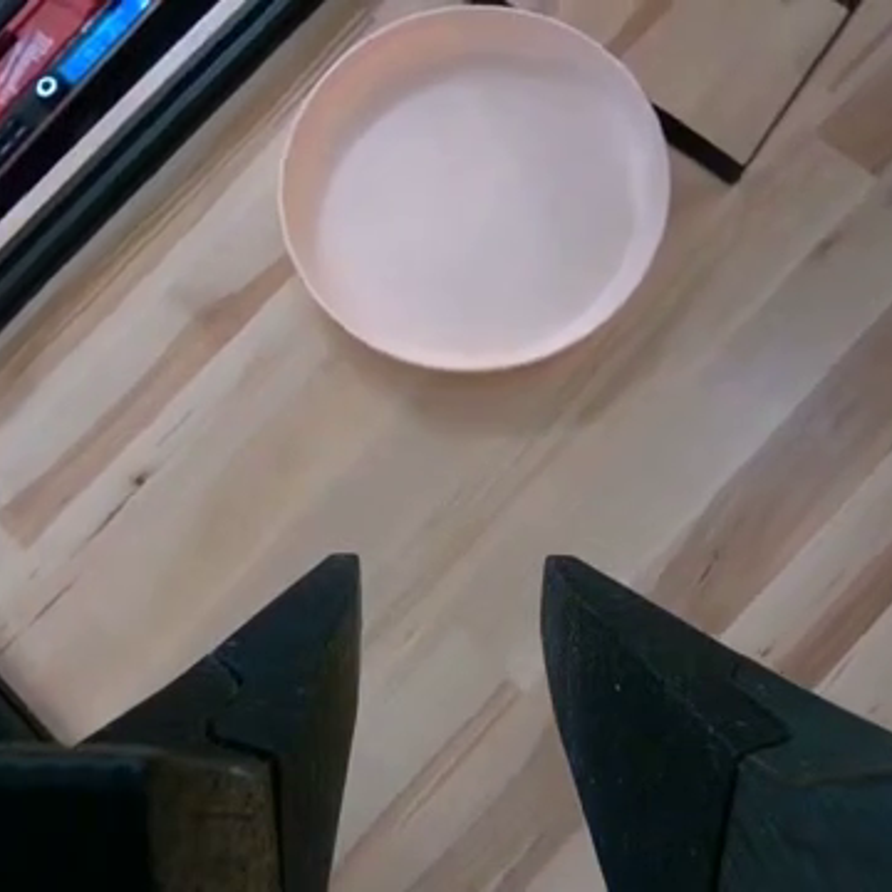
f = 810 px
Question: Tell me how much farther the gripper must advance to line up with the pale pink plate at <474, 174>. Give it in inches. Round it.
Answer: ~13 in

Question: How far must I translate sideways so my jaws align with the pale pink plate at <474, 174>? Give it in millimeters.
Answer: right by 32 mm

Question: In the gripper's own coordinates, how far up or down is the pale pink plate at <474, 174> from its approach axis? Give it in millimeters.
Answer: up by 49 mm

